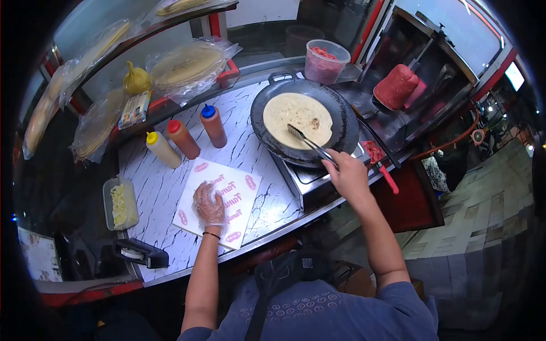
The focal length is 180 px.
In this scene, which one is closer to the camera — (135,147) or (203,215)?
(203,215)

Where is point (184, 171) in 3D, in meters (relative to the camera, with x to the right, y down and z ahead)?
(-0.348, -0.022, 0.573)

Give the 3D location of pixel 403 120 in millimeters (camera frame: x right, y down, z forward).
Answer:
(606, -276, 664)

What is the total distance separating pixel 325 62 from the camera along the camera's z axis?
0.659 metres

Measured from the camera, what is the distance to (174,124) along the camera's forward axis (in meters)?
0.422

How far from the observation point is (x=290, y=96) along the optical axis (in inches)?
20.90

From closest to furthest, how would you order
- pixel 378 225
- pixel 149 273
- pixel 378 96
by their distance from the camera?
1. pixel 378 225
2. pixel 149 273
3. pixel 378 96

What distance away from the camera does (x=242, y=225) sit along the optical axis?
53.0cm

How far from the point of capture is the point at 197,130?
2.066ft

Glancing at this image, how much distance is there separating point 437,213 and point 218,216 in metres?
1.063

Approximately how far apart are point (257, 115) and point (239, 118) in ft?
0.684

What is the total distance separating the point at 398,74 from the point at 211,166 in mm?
745

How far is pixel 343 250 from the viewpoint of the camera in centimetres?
154.3

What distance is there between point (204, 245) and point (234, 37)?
0.953 metres

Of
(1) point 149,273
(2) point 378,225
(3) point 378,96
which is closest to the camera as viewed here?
(2) point 378,225

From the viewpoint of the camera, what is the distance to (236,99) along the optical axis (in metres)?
0.685

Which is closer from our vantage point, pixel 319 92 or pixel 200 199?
pixel 200 199

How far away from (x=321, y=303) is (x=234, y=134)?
601mm

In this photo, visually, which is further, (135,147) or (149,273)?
(135,147)

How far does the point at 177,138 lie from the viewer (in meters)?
0.445

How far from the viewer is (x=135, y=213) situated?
47.0 cm

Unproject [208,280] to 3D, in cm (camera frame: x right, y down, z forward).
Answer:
(-18.8, 27.4, 37.3)

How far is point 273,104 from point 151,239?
63.0 cm
